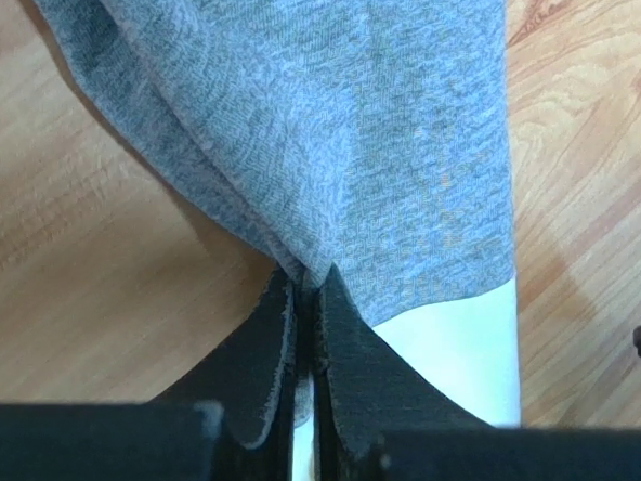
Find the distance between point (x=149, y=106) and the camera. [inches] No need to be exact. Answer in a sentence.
Point (x=149, y=106) has a depth from the camera of 5 inches.
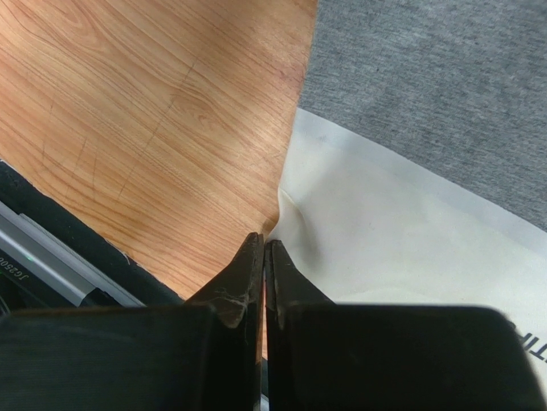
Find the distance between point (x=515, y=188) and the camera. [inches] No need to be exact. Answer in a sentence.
Point (x=515, y=188) has a depth from the camera of 5 inches.
